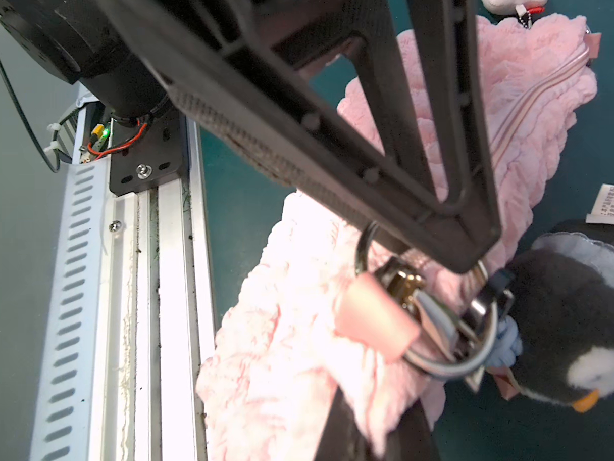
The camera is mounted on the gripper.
Q: How far is the decoration at <576, 325> from me, looking through this camera? Tell me briefly.
A: Looks like 0.134 m.
Q: How far is the surface at <175, 410> from me, looking through this camera? Tell me briefly.
A: Looks like 0.255 m.
Q: How far is the surface at <286, 233> from me, looking through this camera? Tell me briefly.
A: Looks like 0.159 m.
Q: How far is the surface at <190, 307> from me, looking through this camera? Tell me briefly.
A: Looks like 0.283 m.
Q: How far is the surface at <304, 365> from me, looking through this camera? Tell me briefly.
A: Looks like 0.109 m.
